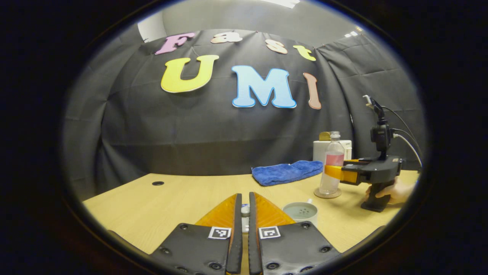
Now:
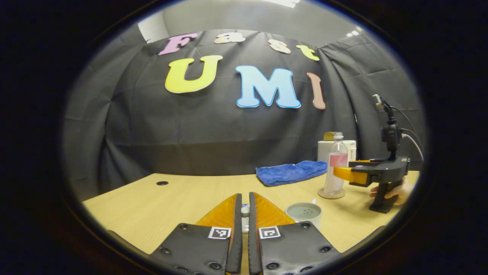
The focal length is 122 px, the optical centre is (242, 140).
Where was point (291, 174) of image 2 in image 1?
[287, 174]
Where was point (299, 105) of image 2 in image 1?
[294, 105]
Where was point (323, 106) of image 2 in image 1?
[319, 106]
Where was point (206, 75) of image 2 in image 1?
[202, 74]
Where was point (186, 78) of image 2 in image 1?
[182, 77]
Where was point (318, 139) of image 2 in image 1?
[313, 139]
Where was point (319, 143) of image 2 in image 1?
[315, 142]
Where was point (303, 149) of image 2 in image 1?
[299, 149]
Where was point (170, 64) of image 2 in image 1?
[167, 63]
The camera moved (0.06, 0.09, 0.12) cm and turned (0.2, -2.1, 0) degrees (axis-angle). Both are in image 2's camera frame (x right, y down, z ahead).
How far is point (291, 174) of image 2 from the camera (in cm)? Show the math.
In image 1: (287, 174)
Lens distortion: too large to triangulate
Depth ≈ 49.9 cm
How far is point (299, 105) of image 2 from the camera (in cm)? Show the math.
In image 1: (294, 105)
Lens distortion: too large to triangulate
Depth ≈ 64.5 cm
